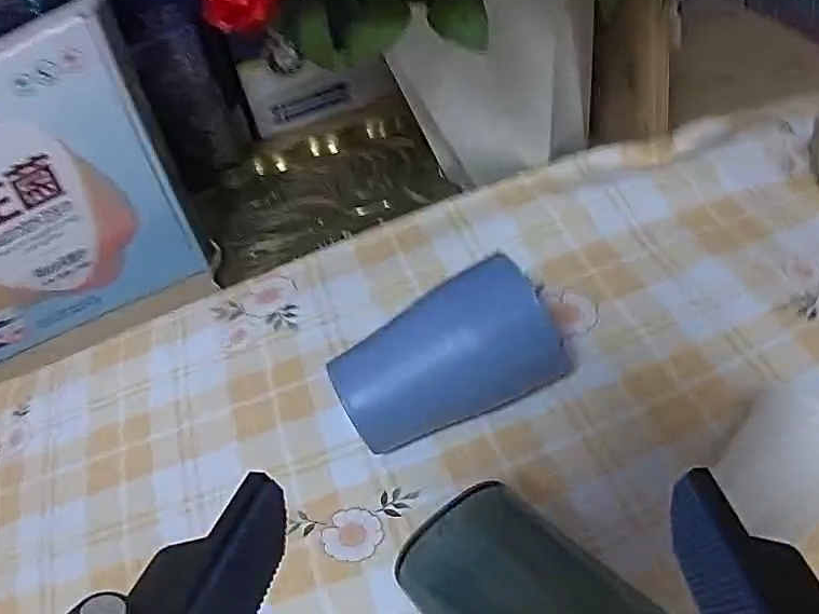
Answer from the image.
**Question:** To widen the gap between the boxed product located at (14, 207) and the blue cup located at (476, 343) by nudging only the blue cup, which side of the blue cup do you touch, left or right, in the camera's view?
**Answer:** left

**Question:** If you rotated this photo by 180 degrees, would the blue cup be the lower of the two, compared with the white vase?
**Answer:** no

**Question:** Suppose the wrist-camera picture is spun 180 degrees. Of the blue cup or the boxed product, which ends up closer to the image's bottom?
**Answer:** the boxed product

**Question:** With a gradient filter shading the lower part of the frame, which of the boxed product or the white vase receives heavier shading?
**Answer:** the boxed product

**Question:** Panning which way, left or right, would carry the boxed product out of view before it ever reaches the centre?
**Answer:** right

